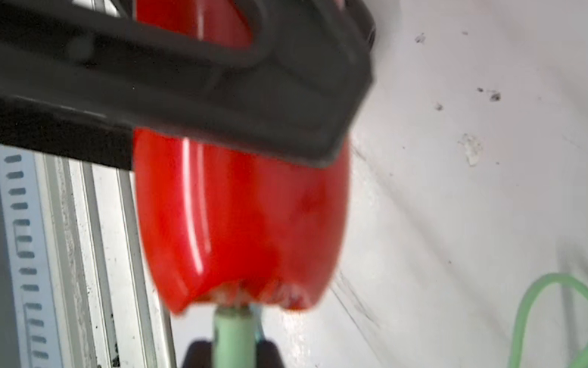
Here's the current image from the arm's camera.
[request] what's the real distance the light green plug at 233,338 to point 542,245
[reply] 8 inches.
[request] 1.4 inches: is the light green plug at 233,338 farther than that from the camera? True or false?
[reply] True.
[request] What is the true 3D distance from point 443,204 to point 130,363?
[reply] 9 inches.
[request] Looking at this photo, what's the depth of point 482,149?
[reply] 9 inches.
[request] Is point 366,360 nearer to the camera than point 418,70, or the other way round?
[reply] Point 418,70.
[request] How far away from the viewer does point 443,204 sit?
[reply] 10 inches.
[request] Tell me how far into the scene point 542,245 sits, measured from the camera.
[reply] 9 inches.
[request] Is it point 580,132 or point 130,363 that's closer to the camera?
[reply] Point 580,132.
